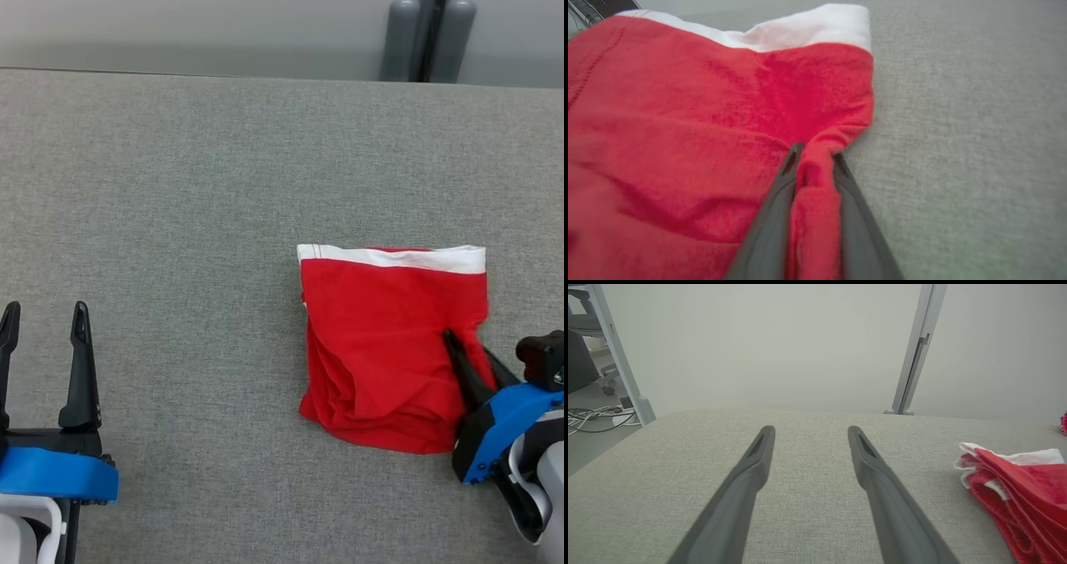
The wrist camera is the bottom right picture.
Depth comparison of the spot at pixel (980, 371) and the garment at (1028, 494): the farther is the spot at pixel (980, 371).
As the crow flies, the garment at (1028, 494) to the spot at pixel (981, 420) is 317 mm.
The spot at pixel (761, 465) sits 80 mm from the camera.
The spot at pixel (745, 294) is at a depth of 560 mm.
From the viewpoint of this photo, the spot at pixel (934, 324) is 562 mm away.
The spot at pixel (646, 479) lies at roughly 233 mm from the camera.
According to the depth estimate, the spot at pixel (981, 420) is 398 mm from the camera.
